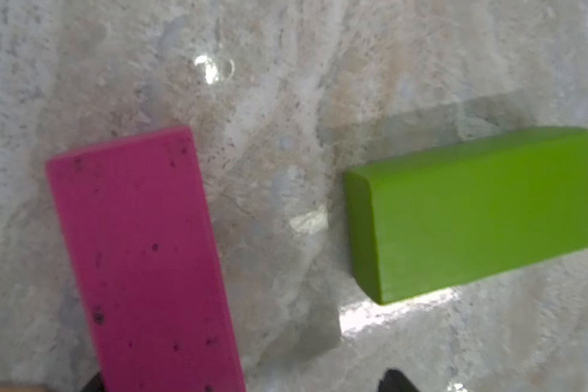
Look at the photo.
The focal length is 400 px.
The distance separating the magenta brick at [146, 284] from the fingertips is 37 mm.
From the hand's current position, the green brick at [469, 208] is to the right.
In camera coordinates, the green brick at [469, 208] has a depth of 93 mm.
